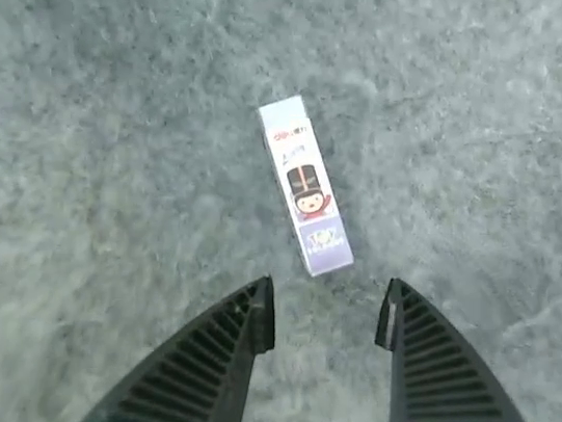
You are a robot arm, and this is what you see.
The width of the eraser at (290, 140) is 1.7 cm.
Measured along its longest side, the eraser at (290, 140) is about 6.3 cm.
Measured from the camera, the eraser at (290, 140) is 16.8 cm away.
